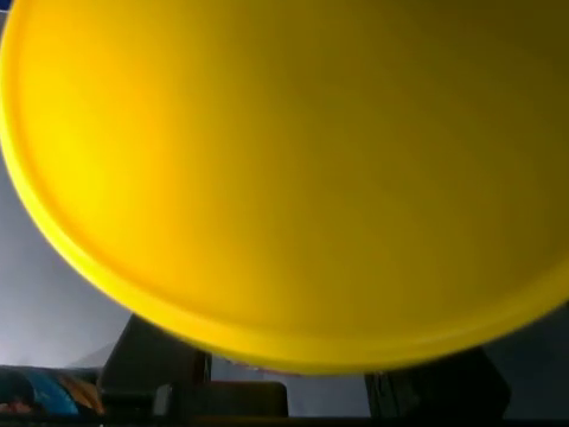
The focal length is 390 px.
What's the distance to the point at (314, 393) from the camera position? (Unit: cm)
22.0 cm
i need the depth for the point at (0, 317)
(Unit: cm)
22.9 cm
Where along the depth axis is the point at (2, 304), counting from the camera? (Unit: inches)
9.1 in
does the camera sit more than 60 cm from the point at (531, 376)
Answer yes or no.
no
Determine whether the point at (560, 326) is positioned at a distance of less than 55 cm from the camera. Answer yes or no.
yes
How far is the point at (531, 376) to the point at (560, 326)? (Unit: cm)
3.6 cm
